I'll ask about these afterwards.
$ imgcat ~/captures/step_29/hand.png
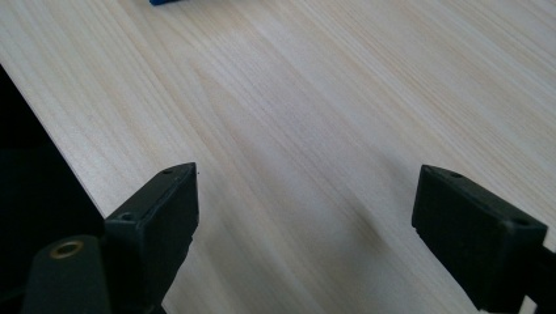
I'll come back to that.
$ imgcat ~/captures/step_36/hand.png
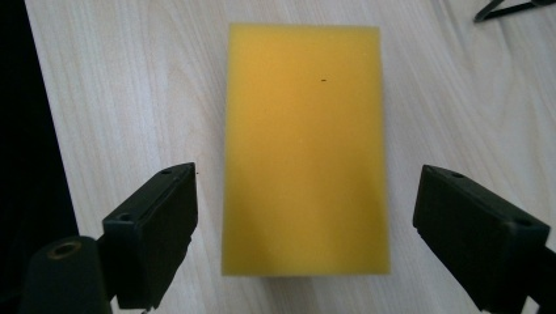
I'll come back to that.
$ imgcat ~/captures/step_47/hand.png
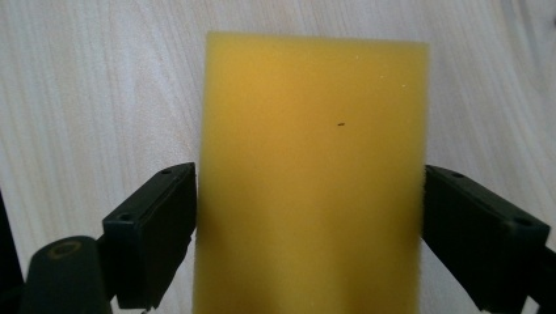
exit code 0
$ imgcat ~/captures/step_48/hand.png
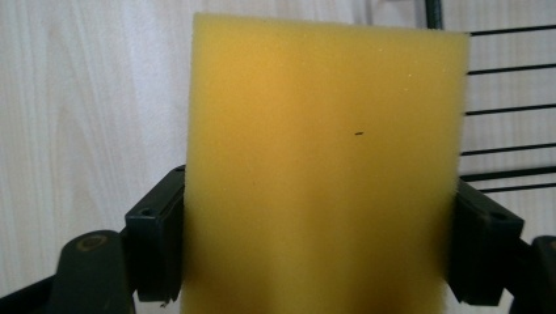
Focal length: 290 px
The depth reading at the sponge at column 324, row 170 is 6.0 cm.
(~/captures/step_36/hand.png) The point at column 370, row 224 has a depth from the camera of 11.9 cm.
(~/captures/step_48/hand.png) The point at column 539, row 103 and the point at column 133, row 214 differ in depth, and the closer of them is the point at column 133, row 214.
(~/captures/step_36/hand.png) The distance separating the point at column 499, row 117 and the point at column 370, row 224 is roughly 11.1 cm.
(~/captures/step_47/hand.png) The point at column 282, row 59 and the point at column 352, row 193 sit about 4.3 cm from each other.
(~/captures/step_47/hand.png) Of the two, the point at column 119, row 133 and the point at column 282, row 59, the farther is the point at column 119, row 133.
